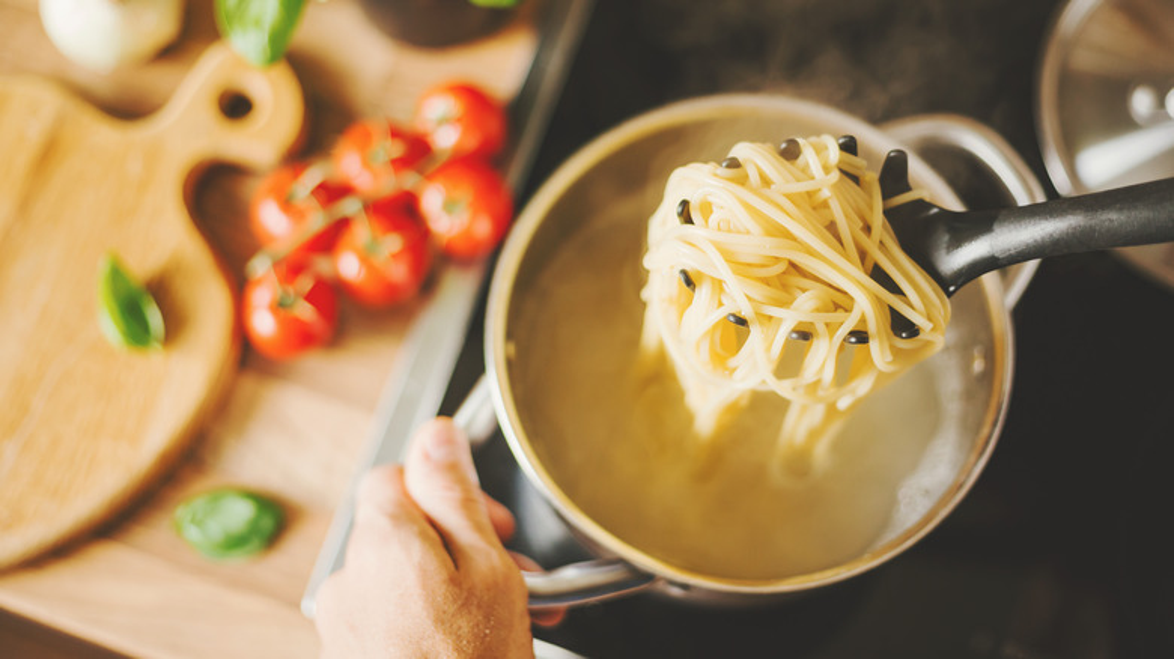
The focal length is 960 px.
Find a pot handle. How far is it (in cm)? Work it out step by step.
Location: (565, 577)
Edge pixels: (465, 396), (598, 601)
Size in pixels = √((598 − 465)² + (601 − 396)²) = 244 px
Physical size ≈ 9.1 cm
Depth = focal length × physical size / size in pixels = 960 × 9.1 / 244 = 35.8 cm
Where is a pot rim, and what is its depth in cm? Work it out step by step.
Location: (526, 446)
Edge pixels: (517, 220), (964, 495)
Size in pixels = √((964 − 517)² + (495 − 220)²) = 525 px
Physical size ≈ 20.0 cm
Depth = focal length × physical size / size in pixels = 960 × 20.0 / 525 = 36.6 cm
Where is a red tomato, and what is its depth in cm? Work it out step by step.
Location: (383, 255)
Edge pixels: (368, 306), (401, 196)
Size in pixels = √((401 − 368)² + (306 − 196)²) = 115 px
Physical size ≈ 5.7 cm
Depth = focal length × physical size / size in pixels = 960 × 5.7 / 115 = 47.6 cm
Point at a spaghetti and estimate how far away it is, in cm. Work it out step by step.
Location: (783, 286)
Edge pixels: (699, 163), (858, 397)
Size in pixels = √((858 − 699)² + (397 − 163)²) = 283 px
Physical size ≈ 9.8 cm
Depth = focal length × physical size / size in pixels = 960 × 9.8 / 283 = 33.2 cm
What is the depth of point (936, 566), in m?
0.447
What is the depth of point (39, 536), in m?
0.437
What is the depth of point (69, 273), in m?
0.476
